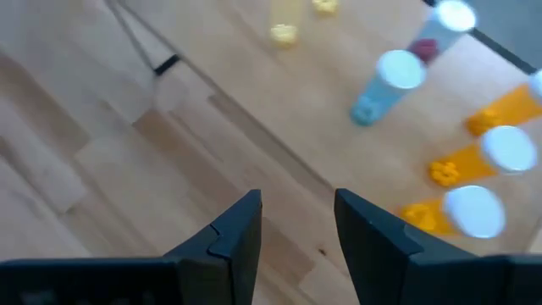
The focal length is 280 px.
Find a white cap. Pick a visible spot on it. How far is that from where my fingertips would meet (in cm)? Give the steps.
Where the fingertips would meet: at (303, 199), depth ≈ 10.9 cm
White cap: at (472, 206), depth ≈ 14.0 cm
Ahead = object depth - fingertip depth = 14.0 - 10.9 = 3.1 cm
Right of the fingertips ≈ 9.1 cm
Down from the fingertips ≈ 0.9 cm
Total distance = √(ahead² + right² + down²) = √(3.1² + 9.1² + 0.9²) = 9.7 cm
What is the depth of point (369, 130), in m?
0.22
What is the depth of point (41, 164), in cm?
33.3
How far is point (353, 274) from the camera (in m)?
0.09
